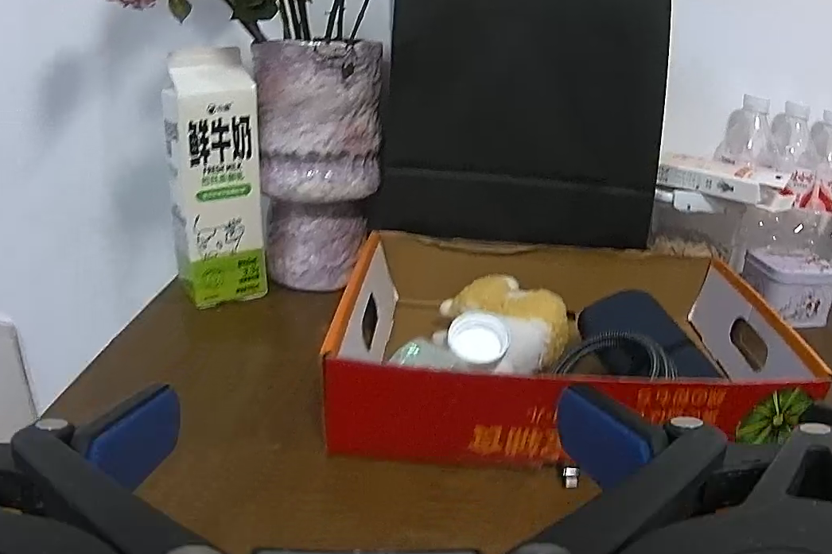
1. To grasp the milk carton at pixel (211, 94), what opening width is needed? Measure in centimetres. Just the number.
8.1
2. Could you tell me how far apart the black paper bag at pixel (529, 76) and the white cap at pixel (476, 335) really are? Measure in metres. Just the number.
0.248
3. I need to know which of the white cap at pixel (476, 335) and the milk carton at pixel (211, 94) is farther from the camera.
milk carton
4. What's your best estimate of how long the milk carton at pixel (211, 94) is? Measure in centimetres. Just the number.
23.5
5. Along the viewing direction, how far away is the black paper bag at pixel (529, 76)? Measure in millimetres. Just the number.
497
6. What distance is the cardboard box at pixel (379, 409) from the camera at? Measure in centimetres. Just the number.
32.9
